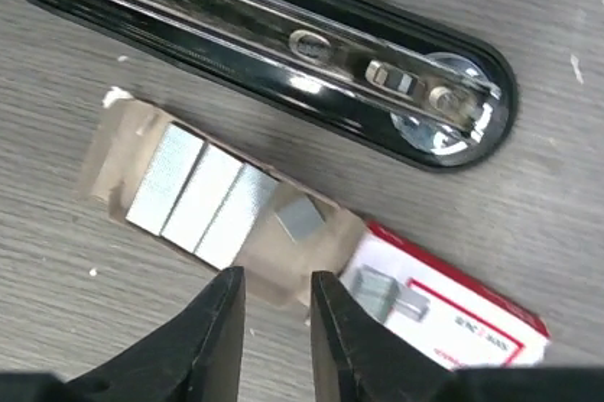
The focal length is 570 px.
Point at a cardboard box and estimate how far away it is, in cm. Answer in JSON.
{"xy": [299, 234], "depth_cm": 18.6}
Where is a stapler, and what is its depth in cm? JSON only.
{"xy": [373, 73], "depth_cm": 14.6}
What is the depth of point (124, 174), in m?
0.189
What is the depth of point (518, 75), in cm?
16.9
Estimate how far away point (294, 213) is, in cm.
18.4
